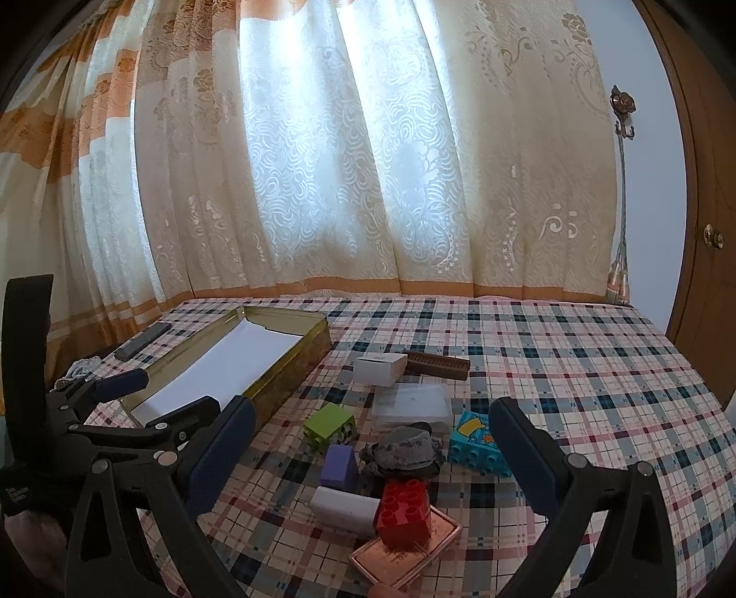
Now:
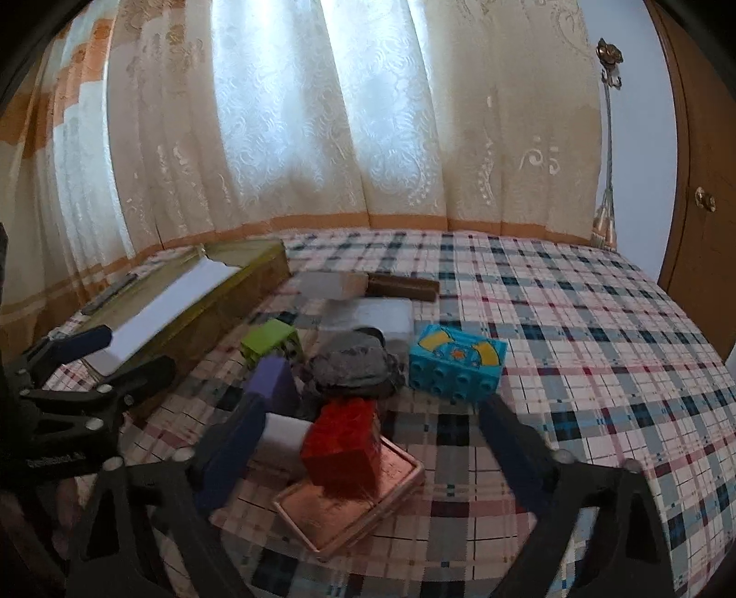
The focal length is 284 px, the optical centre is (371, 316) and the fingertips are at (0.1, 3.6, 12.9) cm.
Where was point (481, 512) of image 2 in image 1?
[502, 556]
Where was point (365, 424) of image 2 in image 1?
[421, 500]
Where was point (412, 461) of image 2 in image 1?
[453, 523]
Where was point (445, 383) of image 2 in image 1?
[478, 461]
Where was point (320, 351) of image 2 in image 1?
[379, 438]
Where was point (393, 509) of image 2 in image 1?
[439, 556]
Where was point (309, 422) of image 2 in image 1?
[378, 500]
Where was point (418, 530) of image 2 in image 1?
[456, 570]
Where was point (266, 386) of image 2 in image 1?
[339, 472]
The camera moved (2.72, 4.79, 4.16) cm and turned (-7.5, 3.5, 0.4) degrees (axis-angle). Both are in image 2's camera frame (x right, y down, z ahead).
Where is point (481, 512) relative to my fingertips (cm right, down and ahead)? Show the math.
Match in image 1: (502, 556)
Lens distortion: too large to triangulate
Depth by eye: about 11.6 cm
Right of the camera: about 5.9 cm
Down from the camera: about 10.4 cm
Offset = (right, down, depth) - fingertips = (5.9, 10.4, 11.6) - (0.1, 3.6, 12.9) = (5.8, 6.8, -1.3) cm
Between the fingers? no
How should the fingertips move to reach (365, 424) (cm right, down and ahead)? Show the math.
Match in image 1: (421, 500)
Lens distortion: too large to triangulate
Depth by eye: about 13.1 cm
Right of the camera: about -0.3 cm
Down from the camera: about 5.2 cm
Offset = (right, down, depth) - fingertips = (-0.3, 5.2, 13.1) - (0.1, 3.6, 12.9) = (-0.4, 1.6, 0.2) cm
Between the fingers? maybe
